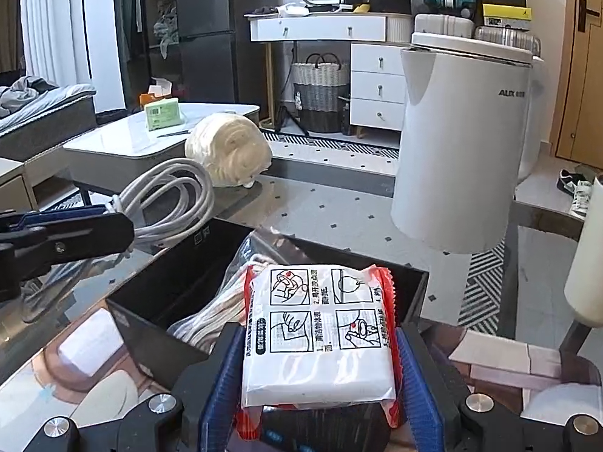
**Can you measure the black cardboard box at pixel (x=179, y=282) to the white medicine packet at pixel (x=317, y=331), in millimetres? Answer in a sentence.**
Measured point to point, the black cardboard box at pixel (x=179, y=282) and the white medicine packet at pixel (x=317, y=331) are 193 millimetres apart.

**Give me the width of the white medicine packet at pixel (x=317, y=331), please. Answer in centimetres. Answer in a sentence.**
The true width of the white medicine packet at pixel (x=317, y=331) is 4.3 centimetres.

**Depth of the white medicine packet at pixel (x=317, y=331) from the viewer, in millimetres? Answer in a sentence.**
The camera sees the white medicine packet at pixel (x=317, y=331) at a depth of 107 millimetres.

